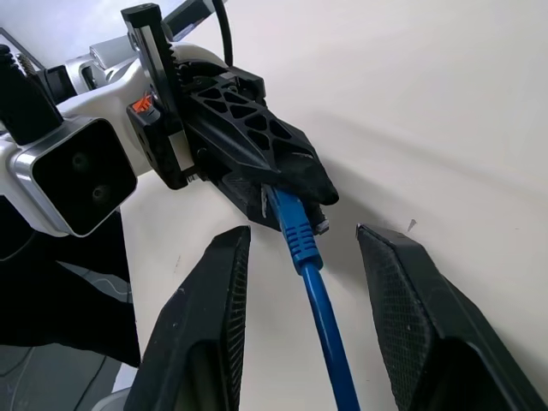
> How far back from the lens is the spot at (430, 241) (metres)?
The depth is 0.158 metres.
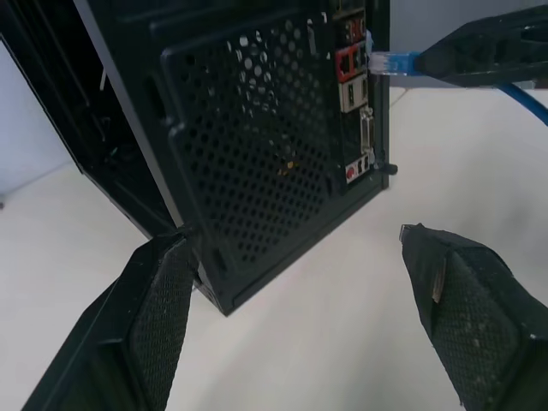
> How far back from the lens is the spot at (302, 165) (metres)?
The depth is 0.228 metres.
